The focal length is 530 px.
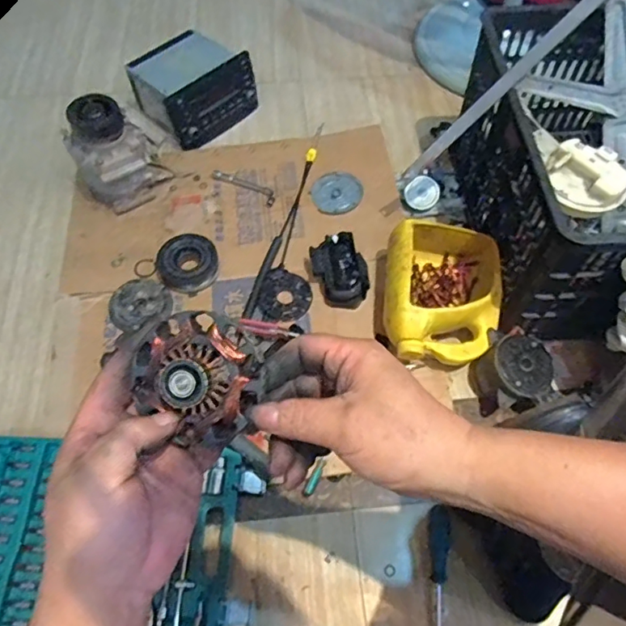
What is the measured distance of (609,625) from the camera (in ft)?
1.116

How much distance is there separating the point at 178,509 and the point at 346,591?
492mm

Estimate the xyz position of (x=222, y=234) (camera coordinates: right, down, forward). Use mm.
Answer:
(-169, -146, 1001)

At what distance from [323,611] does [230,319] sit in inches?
18.59

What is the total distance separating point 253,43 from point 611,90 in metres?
0.896

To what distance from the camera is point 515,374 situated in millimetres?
779

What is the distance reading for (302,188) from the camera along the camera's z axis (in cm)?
106.4

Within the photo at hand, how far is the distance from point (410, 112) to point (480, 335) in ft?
2.017

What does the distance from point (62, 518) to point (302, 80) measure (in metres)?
1.191

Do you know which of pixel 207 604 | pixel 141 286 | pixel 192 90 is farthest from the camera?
pixel 192 90

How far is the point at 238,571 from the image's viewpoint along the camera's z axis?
2.331 ft

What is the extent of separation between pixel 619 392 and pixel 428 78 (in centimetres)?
105.3

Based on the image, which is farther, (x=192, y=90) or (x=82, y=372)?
(x=192, y=90)

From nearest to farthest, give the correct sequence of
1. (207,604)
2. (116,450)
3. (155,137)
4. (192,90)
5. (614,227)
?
1. (116,450)
2. (207,604)
3. (614,227)
4. (192,90)
5. (155,137)

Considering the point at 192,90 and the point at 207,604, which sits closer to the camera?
the point at 207,604

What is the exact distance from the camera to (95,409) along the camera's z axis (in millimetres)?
302

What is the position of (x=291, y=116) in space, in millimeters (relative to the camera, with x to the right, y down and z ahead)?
(-47, -439, 1196)

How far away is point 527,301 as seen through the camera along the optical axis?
0.816 meters

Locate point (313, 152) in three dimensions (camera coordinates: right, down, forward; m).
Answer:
(0.001, -0.333, 1.106)

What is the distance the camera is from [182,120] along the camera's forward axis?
1085 mm

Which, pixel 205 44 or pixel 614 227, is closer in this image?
pixel 614 227

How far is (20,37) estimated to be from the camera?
4.395 feet

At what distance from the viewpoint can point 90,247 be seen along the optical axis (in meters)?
1.014
